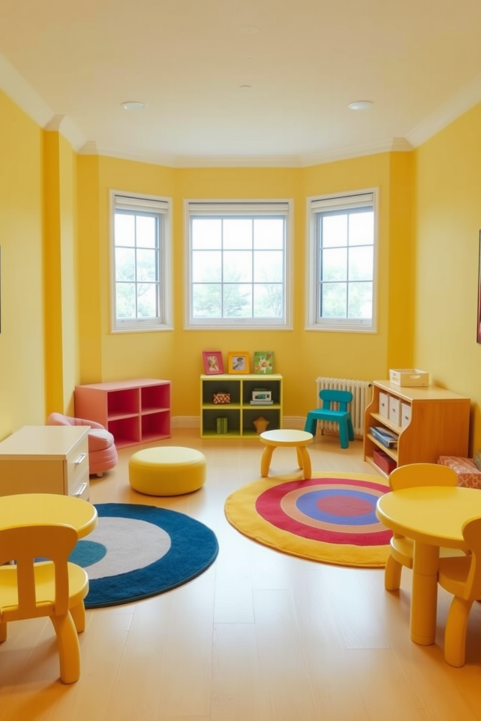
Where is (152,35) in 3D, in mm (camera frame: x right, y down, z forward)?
(-497, -1831, 3547)

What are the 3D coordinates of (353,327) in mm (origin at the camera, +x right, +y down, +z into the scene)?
(1127, -327, 6305)

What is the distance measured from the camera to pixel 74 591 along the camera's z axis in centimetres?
247

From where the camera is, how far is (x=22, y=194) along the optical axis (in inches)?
177

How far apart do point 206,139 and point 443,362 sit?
2930 mm

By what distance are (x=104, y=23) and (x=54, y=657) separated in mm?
3142

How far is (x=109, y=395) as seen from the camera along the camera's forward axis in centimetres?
632

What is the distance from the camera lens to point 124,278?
6.39 m

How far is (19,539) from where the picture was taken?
2.25 meters

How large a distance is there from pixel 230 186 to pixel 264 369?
1961 millimetres

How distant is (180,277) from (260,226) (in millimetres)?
1013

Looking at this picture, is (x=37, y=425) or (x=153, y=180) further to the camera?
(x=153, y=180)

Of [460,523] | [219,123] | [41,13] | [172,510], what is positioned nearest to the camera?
[460,523]

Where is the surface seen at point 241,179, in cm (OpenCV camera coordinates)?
(1, -189, 659)

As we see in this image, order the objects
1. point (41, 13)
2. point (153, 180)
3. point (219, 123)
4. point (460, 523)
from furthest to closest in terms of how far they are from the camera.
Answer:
point (153, 180) > point (219, 123) > point (41, 13) > point (460, 523)

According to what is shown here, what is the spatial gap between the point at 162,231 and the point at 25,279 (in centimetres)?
233

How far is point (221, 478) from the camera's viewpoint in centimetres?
502

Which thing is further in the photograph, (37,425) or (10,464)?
(37,425)

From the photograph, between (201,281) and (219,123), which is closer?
(219,123)

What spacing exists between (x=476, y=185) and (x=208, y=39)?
2121 millimetres

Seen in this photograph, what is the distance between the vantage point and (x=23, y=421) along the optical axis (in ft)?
14.8

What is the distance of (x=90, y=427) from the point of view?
5141 millimetres

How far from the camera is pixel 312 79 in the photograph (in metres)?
4.25
